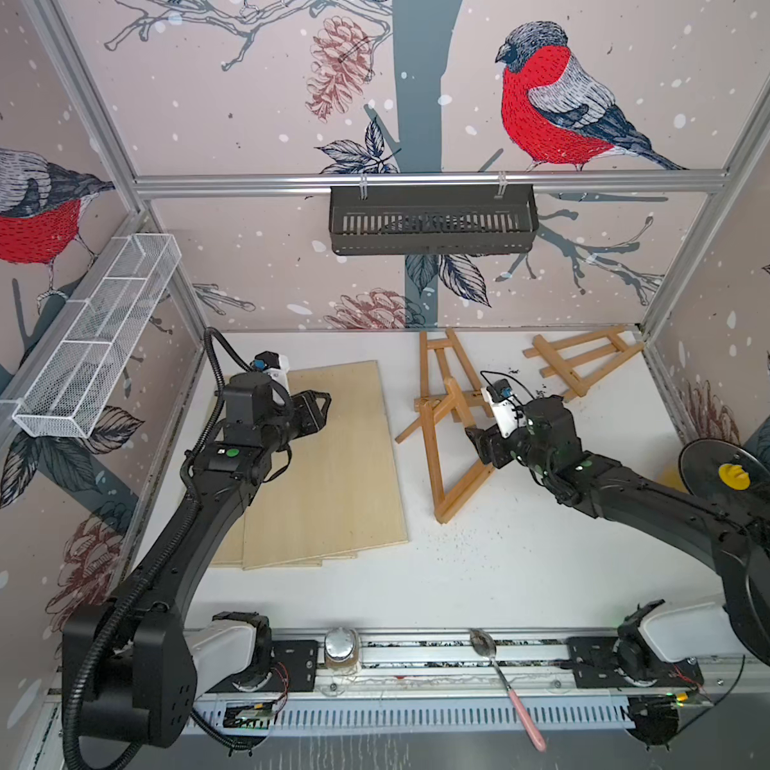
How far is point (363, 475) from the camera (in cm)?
94.8
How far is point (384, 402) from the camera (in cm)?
107.2
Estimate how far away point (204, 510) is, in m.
0.514
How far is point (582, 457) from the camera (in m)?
0.698
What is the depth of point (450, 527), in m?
0.893
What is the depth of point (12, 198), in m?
0.694
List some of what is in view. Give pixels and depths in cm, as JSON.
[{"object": "black hanging basket", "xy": [388, 221], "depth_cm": 107.7}, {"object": "white wire mesh basket", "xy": [68, 391], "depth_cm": 72.0}]
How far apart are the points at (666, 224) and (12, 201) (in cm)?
121.9
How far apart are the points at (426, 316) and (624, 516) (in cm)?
76.4
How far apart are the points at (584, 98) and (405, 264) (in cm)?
49.2
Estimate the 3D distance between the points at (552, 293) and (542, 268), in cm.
9.3
